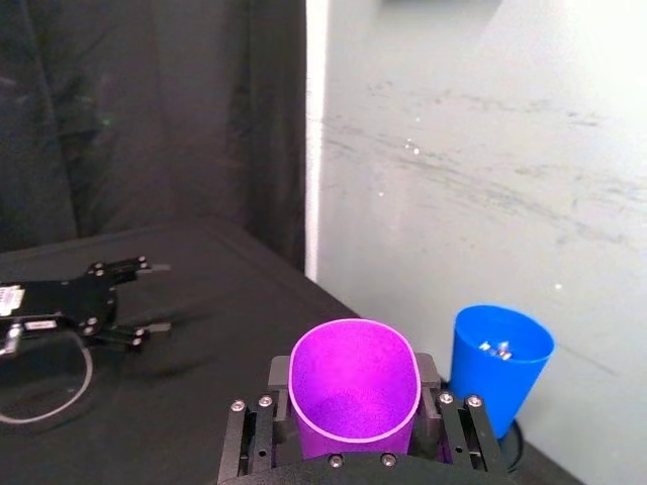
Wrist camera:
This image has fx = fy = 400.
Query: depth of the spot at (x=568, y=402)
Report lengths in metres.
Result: 0.628
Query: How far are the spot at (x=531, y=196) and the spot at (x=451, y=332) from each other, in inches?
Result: 12.8
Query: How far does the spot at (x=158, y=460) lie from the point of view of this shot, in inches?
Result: 14.0
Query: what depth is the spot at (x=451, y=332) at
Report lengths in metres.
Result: 0.803
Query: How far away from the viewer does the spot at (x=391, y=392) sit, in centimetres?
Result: 16.6
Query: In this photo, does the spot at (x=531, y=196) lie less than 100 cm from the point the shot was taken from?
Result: Yes.
